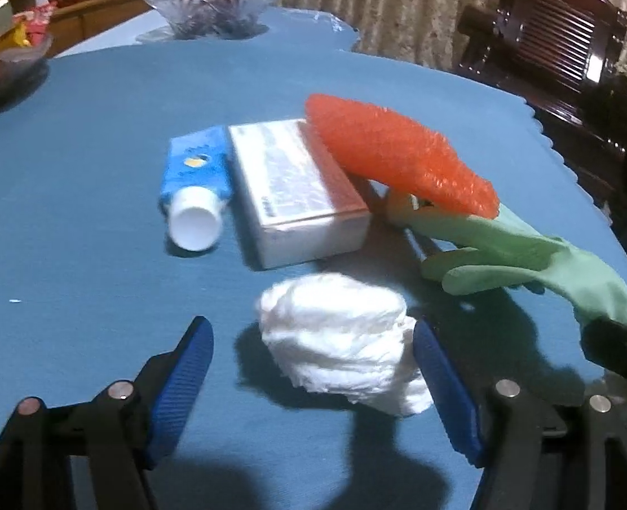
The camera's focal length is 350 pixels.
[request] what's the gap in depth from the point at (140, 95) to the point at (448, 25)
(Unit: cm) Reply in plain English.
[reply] The front-to-back separation from the point at (140, 95) back to the point at (448, 25) is 128.6cm.
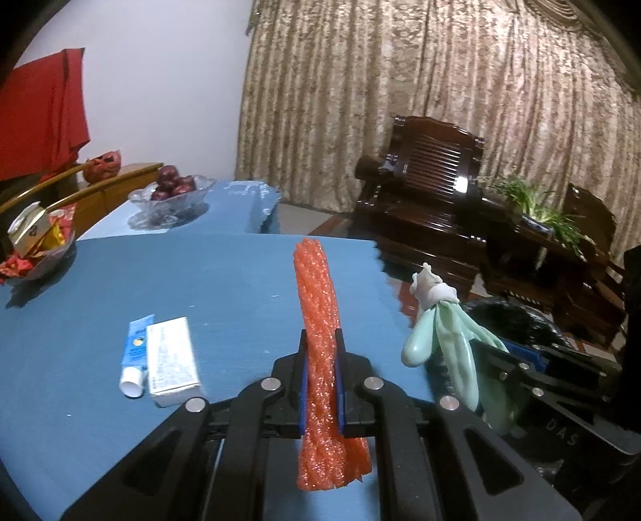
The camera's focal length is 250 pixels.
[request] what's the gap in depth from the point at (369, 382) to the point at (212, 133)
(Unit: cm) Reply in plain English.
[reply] The front-to-back separation from the point at (369, 382) back to the point at (212, 133) is 176.2cm.
